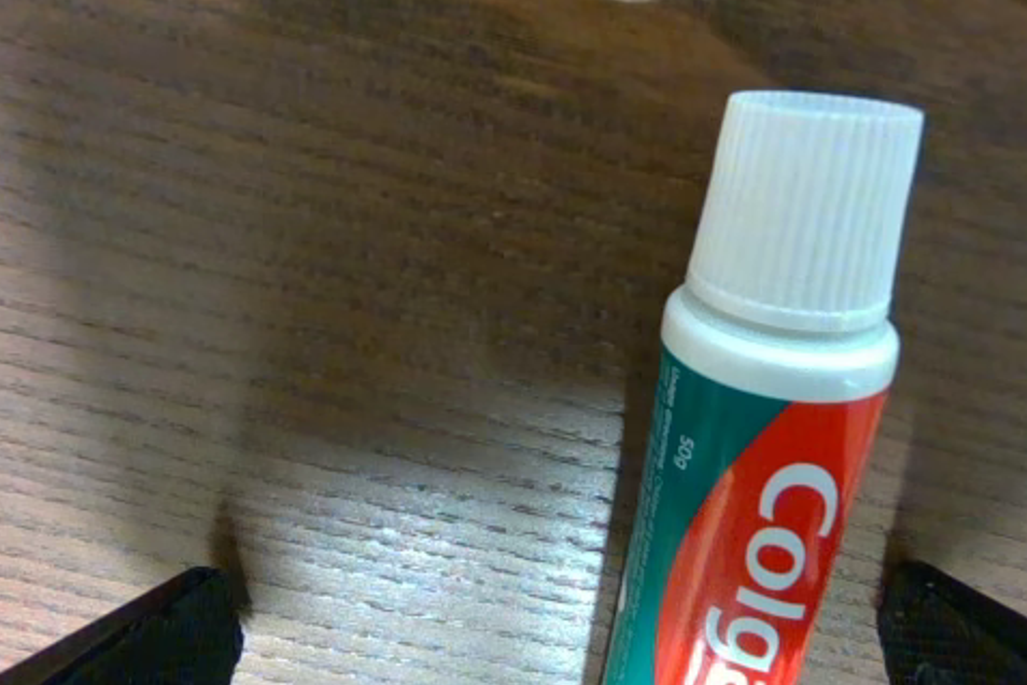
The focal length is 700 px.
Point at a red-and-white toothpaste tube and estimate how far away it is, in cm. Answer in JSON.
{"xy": [780, 334], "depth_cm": 6.2}
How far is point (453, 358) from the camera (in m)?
0.083
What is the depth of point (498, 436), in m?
0.087
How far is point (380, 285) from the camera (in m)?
0.079
